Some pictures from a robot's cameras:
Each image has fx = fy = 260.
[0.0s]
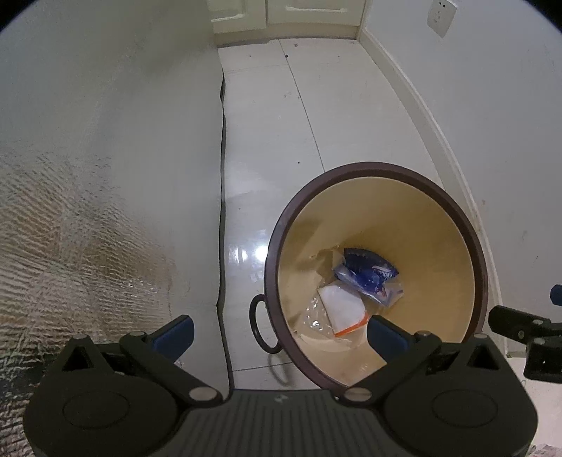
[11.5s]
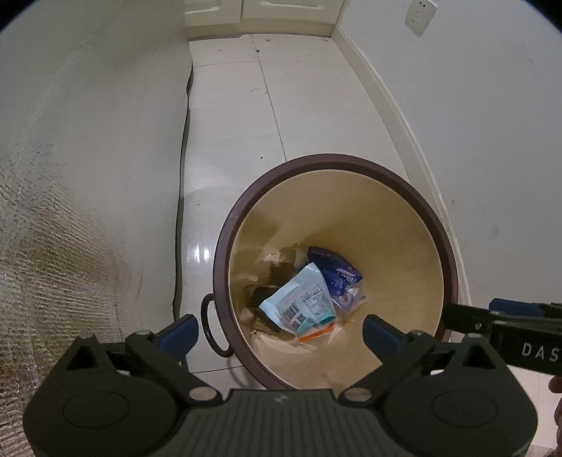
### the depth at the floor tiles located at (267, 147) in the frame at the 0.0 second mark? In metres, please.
0.569

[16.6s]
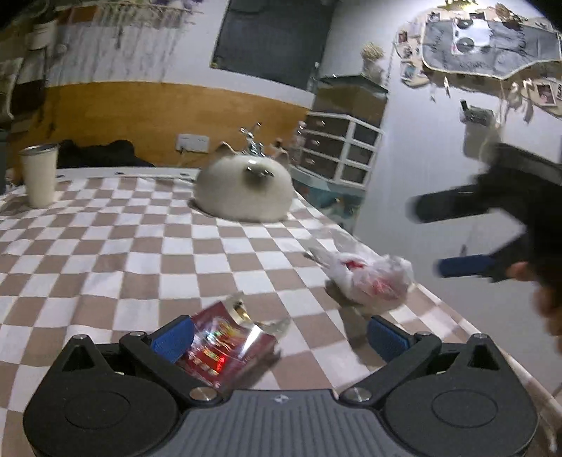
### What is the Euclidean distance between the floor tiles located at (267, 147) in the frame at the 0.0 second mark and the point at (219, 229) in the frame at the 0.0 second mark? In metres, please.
0.222

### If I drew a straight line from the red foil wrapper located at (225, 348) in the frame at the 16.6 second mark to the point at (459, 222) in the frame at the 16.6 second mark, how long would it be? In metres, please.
0.906

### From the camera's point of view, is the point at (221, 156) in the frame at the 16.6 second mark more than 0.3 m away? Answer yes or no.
yes

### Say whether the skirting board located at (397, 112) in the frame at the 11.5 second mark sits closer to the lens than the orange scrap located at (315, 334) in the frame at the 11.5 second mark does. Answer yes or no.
no

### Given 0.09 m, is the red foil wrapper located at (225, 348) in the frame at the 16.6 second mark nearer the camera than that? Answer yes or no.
no

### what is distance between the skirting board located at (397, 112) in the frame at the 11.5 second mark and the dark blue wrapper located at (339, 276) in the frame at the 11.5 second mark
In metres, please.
0.476

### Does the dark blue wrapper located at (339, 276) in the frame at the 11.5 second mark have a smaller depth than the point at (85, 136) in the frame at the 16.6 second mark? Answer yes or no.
yes

